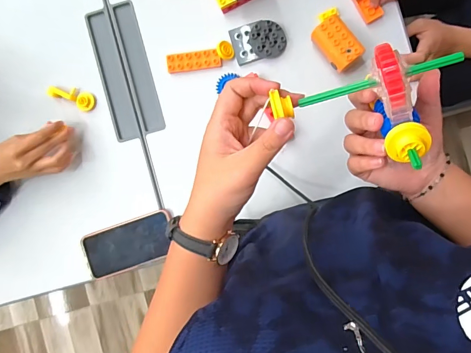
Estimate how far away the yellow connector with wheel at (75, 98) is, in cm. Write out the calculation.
Opposite edges: (47, 88), (96, 106)
Physical span ~ 9.1 cm
Span in the image = sqrt((96 - 47)**2 + (106 - 88)**2) = 52 px
Focal length ~ 360 px
Depth = focal length * physical span / span in the image = 360 * 9.1 / 52 = 63.0 cm
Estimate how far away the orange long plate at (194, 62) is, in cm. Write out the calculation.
Opposite edges: (166, 65), (221, 58)
Physical span ~ 9.6 cm
Span in the image = sqrt((221 - 166)**2 + (65 - 58)**2) = 55 px
Depth = focal length * physical span / span in the image = 360 * 9.6 / 55 = 62.8 cm
